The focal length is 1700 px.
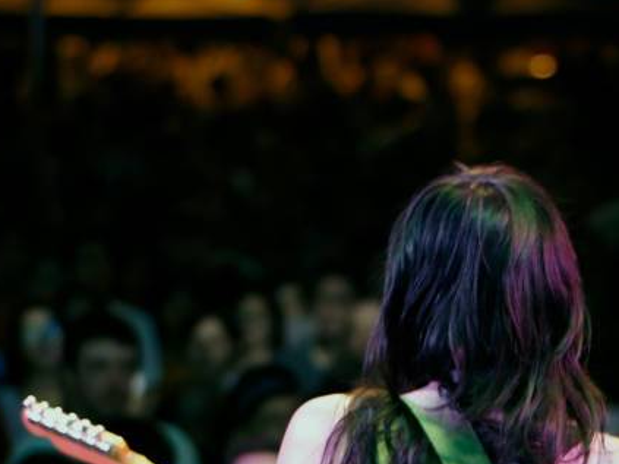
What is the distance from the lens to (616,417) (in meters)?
6.21

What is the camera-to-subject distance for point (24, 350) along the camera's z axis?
7255 mm

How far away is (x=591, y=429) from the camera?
2.17 metres

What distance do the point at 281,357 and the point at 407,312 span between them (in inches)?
201

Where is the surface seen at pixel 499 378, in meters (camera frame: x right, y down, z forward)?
(0.24, 0.19, 2.14)

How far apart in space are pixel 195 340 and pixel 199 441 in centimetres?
125

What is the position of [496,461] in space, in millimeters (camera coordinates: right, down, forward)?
(237, 292, 2142)

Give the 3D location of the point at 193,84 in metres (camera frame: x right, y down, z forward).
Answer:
(-1.22, -1.56, 18.12)

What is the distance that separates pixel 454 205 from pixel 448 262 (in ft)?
0.25

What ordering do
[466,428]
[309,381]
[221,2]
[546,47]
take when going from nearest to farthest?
[466,428] < [309,381] < [221,2] < [546,47]

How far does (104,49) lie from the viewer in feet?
61.4

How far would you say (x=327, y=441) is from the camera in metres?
2.19

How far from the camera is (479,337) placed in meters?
2.14

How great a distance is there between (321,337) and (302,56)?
25.4ft

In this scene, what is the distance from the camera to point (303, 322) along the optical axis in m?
7.86

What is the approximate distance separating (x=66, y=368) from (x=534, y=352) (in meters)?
4.50

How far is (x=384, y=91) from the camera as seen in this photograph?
51.0 ft

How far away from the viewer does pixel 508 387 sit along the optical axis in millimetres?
2135

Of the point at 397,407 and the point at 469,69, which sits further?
the point at 469,69

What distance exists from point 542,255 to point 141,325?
5.47m

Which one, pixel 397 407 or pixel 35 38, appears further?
pixel 35 38

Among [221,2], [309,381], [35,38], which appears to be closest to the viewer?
[309,381]

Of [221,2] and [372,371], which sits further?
[221,2]
